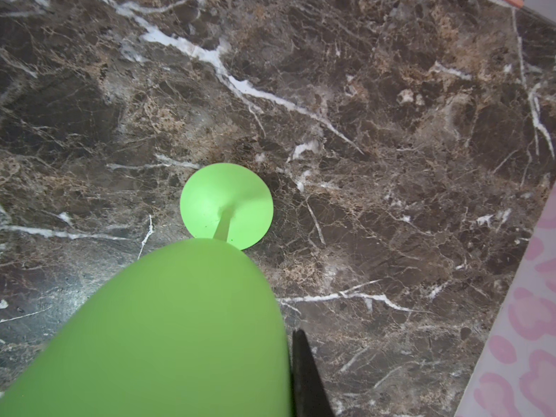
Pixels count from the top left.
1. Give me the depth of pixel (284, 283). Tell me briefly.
Relative to the camera, pixel (284, 283) sits at a depth of 0.239 m.
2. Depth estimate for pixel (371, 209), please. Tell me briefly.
Measured from the camera, pixel (371, 209) is 0.234 m away.
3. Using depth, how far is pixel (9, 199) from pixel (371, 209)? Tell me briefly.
A straight line from pixel (9, 199) to pixel (371, 209) would be 0.304 m long.
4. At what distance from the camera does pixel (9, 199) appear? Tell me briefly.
Along the camera's viewing axis, pixel (9, 199) is 0.193 m out.
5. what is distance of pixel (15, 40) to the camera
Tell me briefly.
The depth of pixel (15, 40) is 0.173 m.
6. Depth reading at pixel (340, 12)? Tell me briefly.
Pixel (340, 12) has a depth from the camera of 0.195 m.
